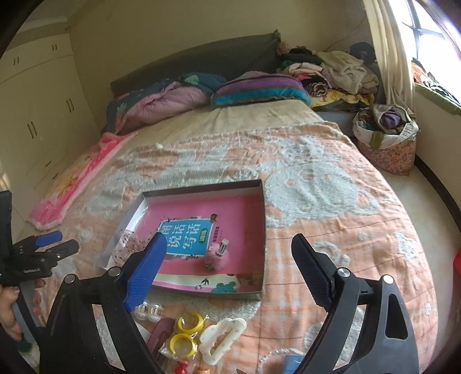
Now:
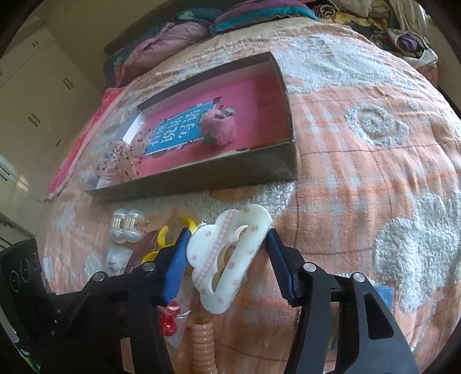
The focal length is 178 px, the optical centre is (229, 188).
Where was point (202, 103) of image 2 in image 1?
[202, 217]
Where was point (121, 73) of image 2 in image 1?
[121, 122]
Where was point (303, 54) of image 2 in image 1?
[288, 170]
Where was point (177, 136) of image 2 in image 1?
[181, 246]
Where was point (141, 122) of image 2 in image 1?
[144, 208]
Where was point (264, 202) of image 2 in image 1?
[242, 311]
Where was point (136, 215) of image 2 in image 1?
[157, 306]
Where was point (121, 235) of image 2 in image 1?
[144, 316]
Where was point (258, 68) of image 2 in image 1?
[249, 191]
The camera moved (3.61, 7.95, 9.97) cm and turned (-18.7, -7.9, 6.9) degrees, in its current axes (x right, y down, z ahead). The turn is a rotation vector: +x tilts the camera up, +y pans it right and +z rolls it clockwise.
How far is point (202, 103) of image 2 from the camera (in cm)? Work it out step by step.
Same point in image 1: (202, 217)
Lens distortion: too large to triangulate
Depth by eye ≈ 25.5 cm
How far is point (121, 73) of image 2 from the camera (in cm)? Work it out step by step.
Same point in image 1: (121, 122)
Lens distortion: too large to triangulate
Depth by eye ≈ 91.3 cm
